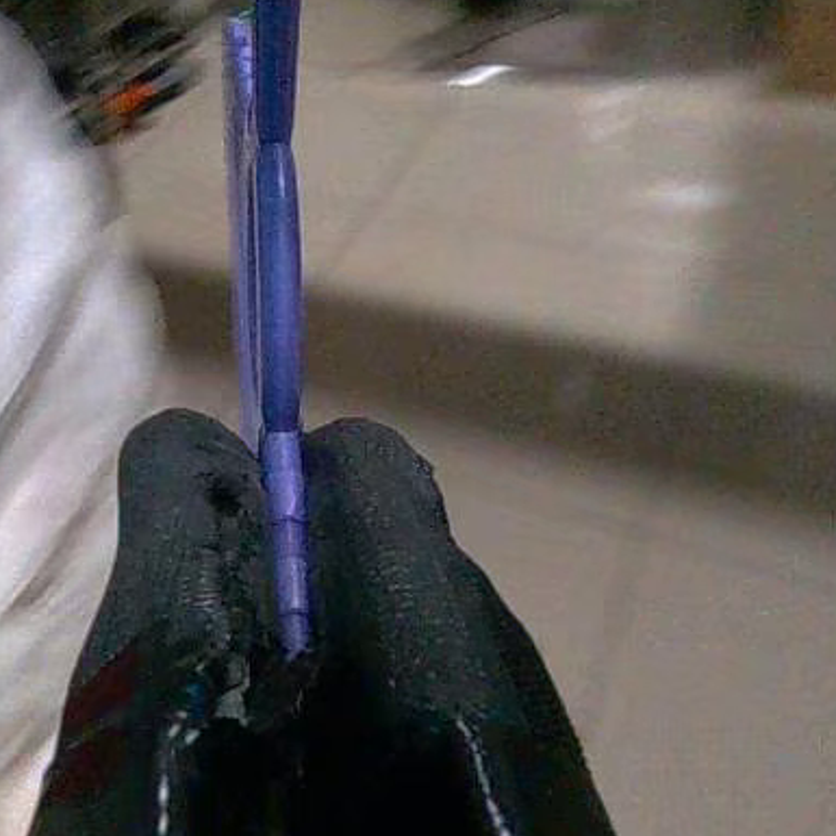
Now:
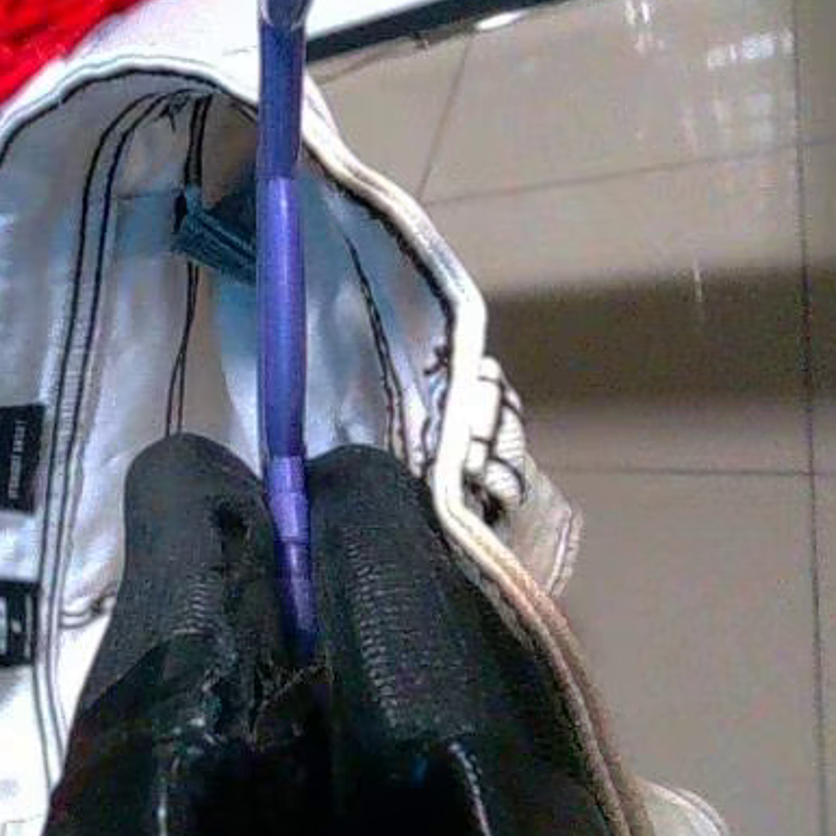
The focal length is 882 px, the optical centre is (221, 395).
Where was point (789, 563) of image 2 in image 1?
[604, 598]
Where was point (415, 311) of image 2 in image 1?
moved
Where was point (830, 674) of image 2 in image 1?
[612, 696]
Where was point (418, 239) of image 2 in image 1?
moved
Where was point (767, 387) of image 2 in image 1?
[626, 449]
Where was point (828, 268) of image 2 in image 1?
[701, 366]
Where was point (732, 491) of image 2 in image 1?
[574, 528]
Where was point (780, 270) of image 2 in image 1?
[662, 357]
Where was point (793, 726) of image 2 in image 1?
hidden
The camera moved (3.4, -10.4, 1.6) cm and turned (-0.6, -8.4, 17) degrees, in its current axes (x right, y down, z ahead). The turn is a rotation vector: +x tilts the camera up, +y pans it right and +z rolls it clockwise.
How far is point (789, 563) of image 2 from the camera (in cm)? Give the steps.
Match in image 1: (604, 598)
Lens distortion: small
With the camera's turn undone = (604, 598) rotated by (0.6, 8.4, -17) degrees = (813, 454)
Parallax in y = 454 − 563 = -109 px
Pixels from centre = 454 − 395 = 59 px
Depth = (focal length × move down − pixels from centre × move ahead) / parallax = (882 × (-10.4) − 59 × 1.6) / (-109) = (-9172.8 − 94.4) / (-109) = -9267.2 / (-109) = 85.0 cm
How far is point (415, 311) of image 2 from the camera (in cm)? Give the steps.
Match in image 1: it moved, so can't triangulate
Estimated depth ≈ 10.0 cm
